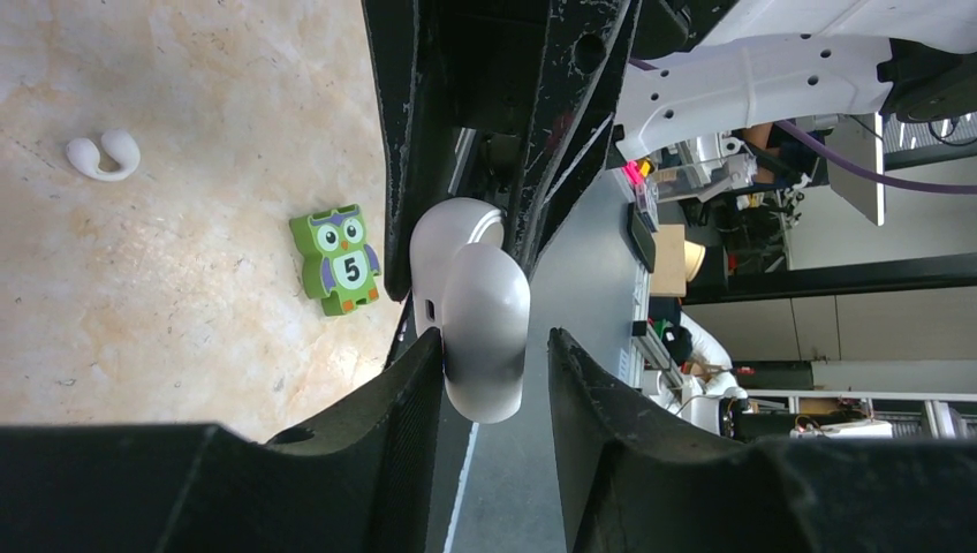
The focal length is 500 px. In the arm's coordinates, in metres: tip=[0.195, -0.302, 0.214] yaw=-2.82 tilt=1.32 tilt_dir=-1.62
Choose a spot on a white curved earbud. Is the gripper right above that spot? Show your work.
White curved earbud: at (120, 146)
Where the gripper would land: (183, 368)
Gap right in the image: about -0.052 m
Gap up in the image: about 0.101 m
Image right, in the arm's axes = (cos(yaw), sin(yaw)) = (cos(-2.82), sin(-2.82)) = (-0.949, -0.316)
Image up, in the arm's axes = (-sin(yaw), cos(yaw)) = (0.316, -0.949)
Move = gap right * image right + gap up * image up = -0.052 * (-0.949, -0.316) + 0.101 * (0.316, -0.949) = (0.081, -0.079) m
Target = tip + move = (0.195, -0.302) + (0.081, -0.079) = (0.276, -0.381) m
Distance to move = sqrt(0.081^2 + (-0.079)^2) = 0.113 m
Lined up (within 0.02 m)? 0.113 >= 0.02, so no
